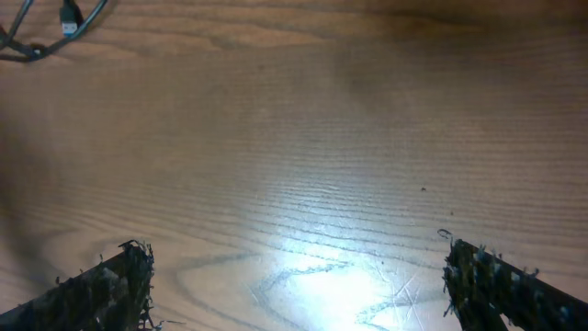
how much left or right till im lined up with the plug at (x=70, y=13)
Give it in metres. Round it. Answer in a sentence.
Relative to the jaws, the side-to-side position of the plug at (x=70, y=13) is 0.22 metres left.

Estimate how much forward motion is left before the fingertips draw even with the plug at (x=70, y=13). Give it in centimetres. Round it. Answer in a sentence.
For the fingertips to be even with the plug at (x=70, y=13), the arm must advance 26 centimetres.

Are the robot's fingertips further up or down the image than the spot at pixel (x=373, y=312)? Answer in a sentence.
The robot's fingertips are further up in the image.

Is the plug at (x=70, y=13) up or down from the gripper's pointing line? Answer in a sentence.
In gripper coordinates, pointing straight at the plug at (x=70, y=13) requires the gripper to move up.

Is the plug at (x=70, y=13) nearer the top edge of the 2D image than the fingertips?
Yes.

